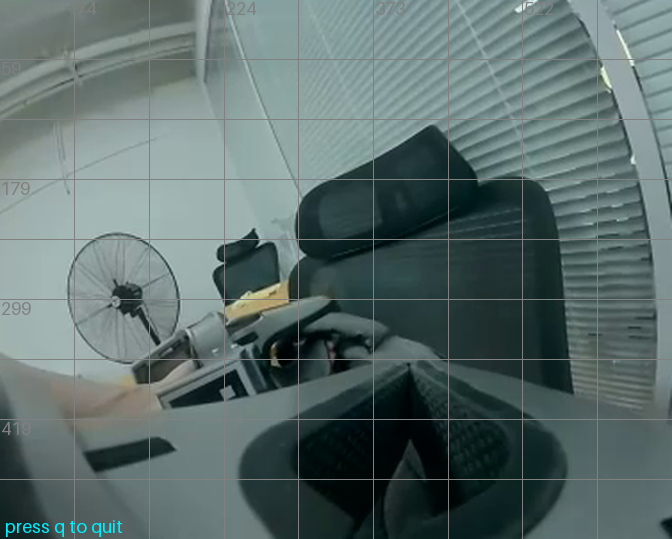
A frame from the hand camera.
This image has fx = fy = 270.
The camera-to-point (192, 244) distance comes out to two hundred ten centimetres.
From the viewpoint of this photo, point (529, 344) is thirty-one centimetres away.
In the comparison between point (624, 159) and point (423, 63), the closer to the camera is point (624, 159).
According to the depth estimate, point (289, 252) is one hundred seventy-four centimetres from the camera.
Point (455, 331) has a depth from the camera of forty centimetres.
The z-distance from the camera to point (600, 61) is sixteen centimetres.
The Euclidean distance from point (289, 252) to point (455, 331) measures one hundred forty-four centimetres.
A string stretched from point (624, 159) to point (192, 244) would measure two hundred forty-two centimetres.
